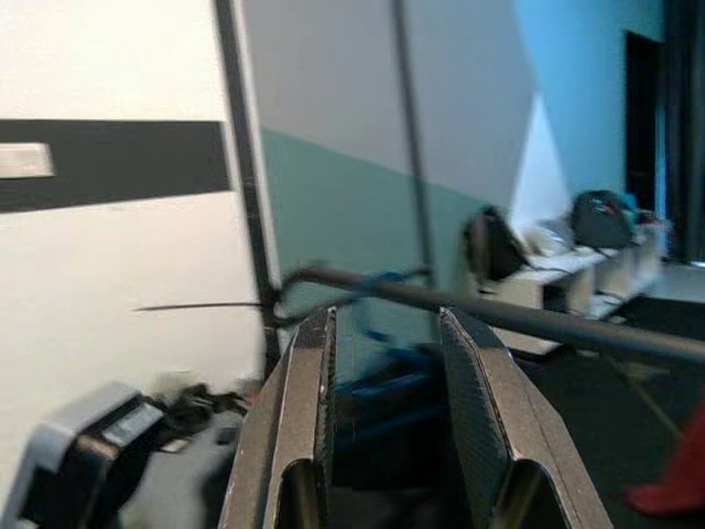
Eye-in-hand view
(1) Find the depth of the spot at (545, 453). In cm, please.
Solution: 6.8 cm
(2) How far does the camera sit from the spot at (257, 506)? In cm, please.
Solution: 6.5 cm
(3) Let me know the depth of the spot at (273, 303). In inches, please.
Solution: 19.7 in
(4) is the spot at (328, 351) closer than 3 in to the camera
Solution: No
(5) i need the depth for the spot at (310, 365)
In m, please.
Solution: 0.085 m
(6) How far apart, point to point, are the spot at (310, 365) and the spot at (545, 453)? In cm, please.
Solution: 4.2 cm
